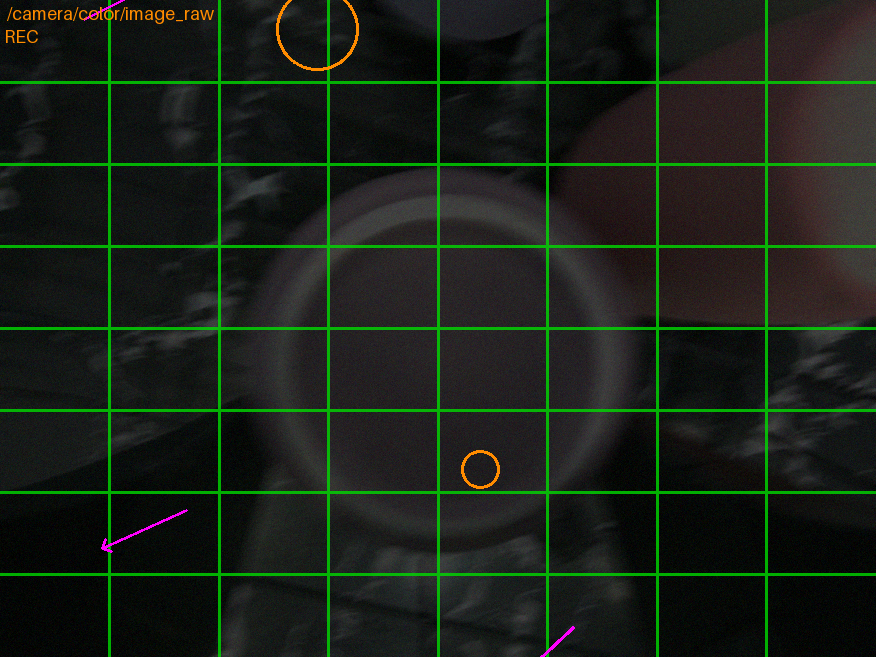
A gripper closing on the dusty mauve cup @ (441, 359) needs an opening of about 7.7 cm.
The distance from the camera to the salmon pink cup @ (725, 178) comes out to 10.0 cm.
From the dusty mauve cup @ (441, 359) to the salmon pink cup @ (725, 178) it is 6.5 cm.
